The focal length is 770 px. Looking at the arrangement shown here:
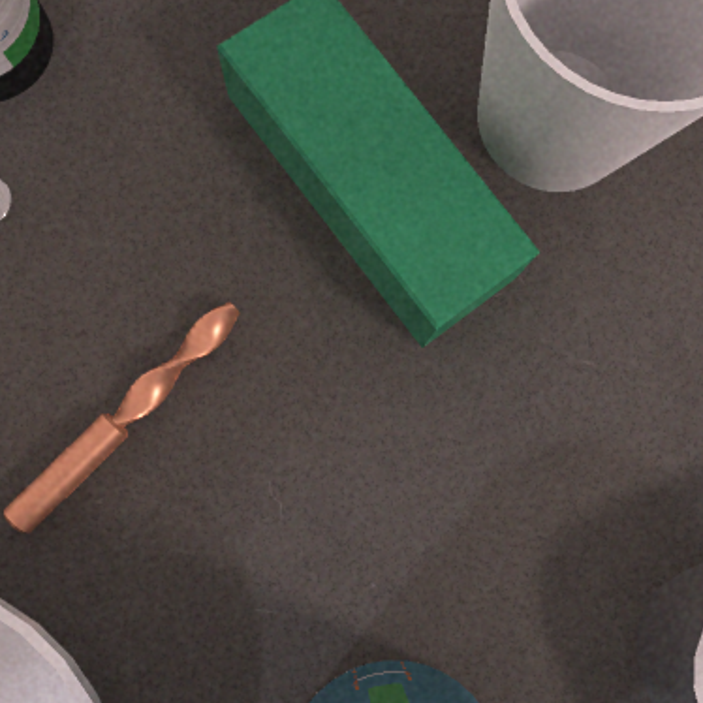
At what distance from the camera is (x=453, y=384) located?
0.283 metres

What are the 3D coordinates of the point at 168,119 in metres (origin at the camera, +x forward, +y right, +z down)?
(0.296, -0.070, -0.088)

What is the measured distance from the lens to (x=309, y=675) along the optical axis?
0.264 meters

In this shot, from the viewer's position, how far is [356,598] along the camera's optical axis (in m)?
0.269

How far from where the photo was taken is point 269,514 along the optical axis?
0.894 feet

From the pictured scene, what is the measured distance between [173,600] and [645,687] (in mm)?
166

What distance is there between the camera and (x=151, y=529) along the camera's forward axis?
0.886ft

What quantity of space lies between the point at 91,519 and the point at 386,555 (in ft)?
0.336

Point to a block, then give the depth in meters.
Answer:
(373, 162), 0.256 meters

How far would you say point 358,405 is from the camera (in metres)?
0.280

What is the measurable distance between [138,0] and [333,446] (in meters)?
0.189

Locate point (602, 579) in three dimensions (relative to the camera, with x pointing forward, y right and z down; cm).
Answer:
(27.3, 9.0, 8.2)

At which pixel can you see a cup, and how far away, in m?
(626, 4), 0.272 m

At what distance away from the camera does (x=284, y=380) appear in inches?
11.04

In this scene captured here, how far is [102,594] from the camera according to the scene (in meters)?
0.266
